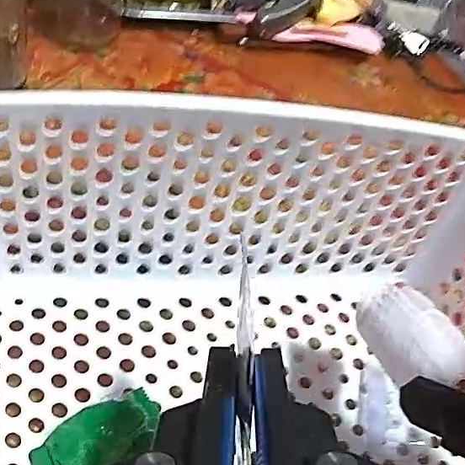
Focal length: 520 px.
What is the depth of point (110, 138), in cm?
21.4
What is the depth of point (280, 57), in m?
0.504
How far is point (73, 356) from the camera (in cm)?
24.3
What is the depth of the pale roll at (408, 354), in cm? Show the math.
True size ≈ 3.2 cm
Edge pixels: (385, 372), (451, 321)
Size in pixels = √((451 − 385)² + (372 − 321)²) = 83 px
Depth = focal length × true size ÷ size in pixels = 520 × 3.2 ÷ 83 = 20.0 cm
